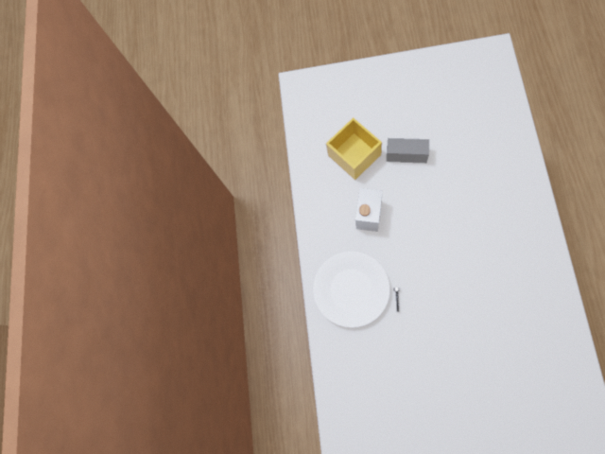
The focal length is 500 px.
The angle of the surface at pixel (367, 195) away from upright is 90°.
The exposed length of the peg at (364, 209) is 0.013 meters.
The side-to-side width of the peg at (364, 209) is 0.025 meters.
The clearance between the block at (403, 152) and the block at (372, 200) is 0.098 meters.
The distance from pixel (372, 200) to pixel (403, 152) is 0.141 meters.
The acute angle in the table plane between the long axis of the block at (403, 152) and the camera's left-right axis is 5°.
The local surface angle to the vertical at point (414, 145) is 90°.
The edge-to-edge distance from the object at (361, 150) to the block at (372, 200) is 0.047 meters.
